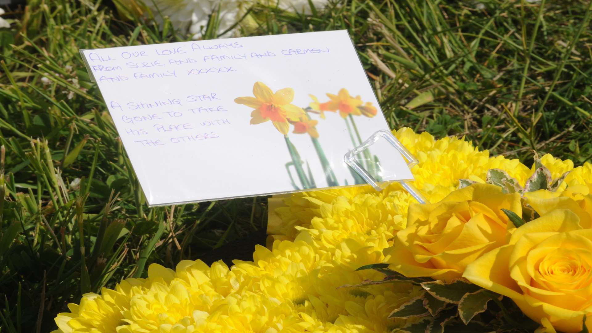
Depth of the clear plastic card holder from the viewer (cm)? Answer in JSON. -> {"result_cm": 36.3}
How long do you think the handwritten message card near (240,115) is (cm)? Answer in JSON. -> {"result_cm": 11.2}
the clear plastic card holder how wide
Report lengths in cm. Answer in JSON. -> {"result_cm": 2.2}
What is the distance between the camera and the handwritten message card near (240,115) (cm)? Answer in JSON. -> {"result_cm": 35.9}
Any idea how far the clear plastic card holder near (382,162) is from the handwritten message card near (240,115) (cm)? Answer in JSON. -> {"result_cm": 6.1}
